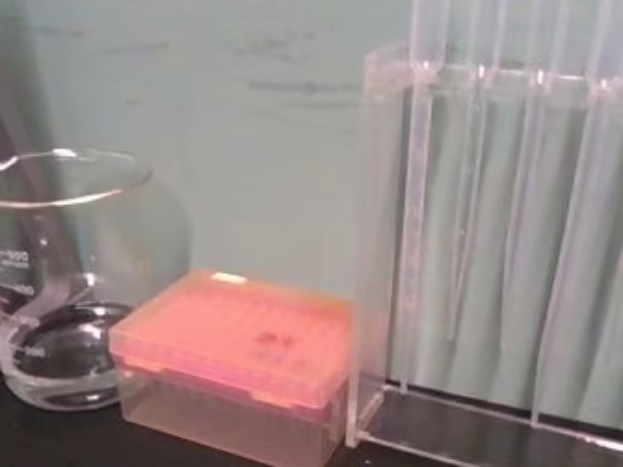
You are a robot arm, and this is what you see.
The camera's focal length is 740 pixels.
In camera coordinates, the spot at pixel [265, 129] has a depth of 0.397 metres.
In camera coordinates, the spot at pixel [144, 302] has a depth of 0.391 metres.
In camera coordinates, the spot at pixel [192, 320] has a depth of 0.373 metres.
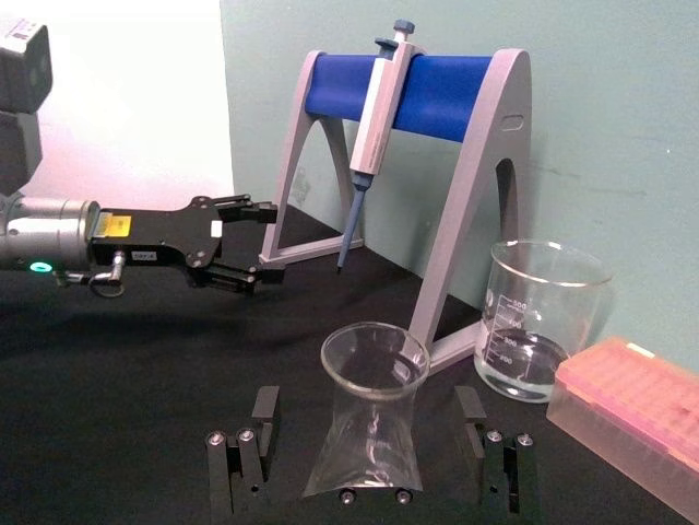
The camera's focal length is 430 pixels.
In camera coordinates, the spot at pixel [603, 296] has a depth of 0.390 metres.
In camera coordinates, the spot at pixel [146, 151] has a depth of 0.978 metres.
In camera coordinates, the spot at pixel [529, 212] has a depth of 0.434 metres.
